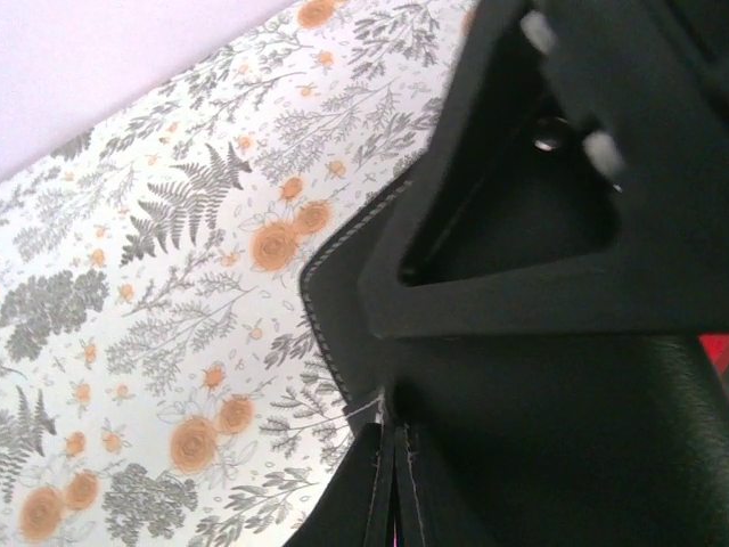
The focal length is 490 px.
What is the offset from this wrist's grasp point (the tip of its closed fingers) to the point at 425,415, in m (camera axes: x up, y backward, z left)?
(0.004, -0.010, -0.007)

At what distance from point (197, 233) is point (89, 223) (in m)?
0.135

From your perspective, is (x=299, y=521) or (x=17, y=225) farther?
(x=17, y=225)

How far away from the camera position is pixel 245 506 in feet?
1.188

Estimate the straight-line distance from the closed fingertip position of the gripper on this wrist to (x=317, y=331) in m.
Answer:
0.046

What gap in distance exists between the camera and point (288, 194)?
0.447 meters

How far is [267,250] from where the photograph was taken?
433mm

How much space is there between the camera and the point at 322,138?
45.7 centimetres

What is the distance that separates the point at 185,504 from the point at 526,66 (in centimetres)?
39.9

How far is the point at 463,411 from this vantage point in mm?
98

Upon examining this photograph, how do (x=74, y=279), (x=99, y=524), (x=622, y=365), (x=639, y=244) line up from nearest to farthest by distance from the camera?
(x=639, y=244) < (x=622, y=365) < (x=99, y=524) < (x=74, y=279)

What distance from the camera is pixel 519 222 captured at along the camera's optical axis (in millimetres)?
89

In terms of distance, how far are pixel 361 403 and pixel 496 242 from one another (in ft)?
0.175

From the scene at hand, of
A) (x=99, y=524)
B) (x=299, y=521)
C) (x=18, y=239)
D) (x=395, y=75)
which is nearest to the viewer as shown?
(x=299, y=521)

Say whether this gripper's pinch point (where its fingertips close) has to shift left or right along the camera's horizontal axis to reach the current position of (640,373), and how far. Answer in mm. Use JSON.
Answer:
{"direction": "right", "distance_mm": 37}

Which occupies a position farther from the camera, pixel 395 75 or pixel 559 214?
pixel 395 75

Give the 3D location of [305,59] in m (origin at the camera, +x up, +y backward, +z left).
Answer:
(0.215, -0.498, 0.059)

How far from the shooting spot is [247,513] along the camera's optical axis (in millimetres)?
360

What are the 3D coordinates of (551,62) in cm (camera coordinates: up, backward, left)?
(2.8, -6.3, -2.5)

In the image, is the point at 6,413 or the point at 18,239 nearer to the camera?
the point at 6,413

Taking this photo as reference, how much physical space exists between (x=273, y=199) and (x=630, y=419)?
0.404 meters

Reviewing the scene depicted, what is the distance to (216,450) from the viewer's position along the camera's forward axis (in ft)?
1.259

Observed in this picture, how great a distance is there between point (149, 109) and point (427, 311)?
1.794ft

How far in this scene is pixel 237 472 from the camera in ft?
1.223

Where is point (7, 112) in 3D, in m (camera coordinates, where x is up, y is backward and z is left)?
(0.168, -0.524, 0.371)

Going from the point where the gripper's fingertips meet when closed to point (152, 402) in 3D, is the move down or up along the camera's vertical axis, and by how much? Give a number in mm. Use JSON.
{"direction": "down", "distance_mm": 73}

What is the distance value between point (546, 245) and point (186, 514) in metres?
0.380
